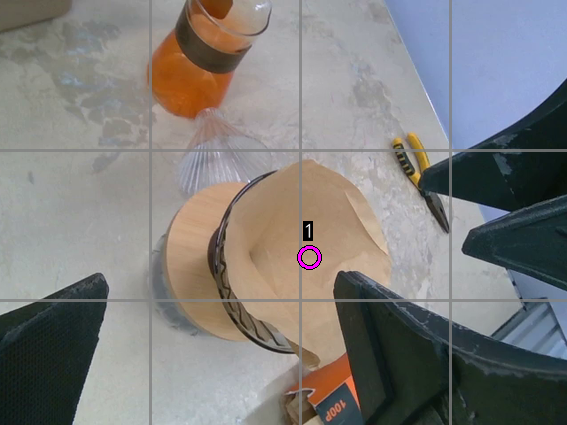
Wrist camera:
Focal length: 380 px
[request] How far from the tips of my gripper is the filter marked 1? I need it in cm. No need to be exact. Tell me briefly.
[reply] The filter marked 1 sits 12 centimetres from the gripper's fingertips.
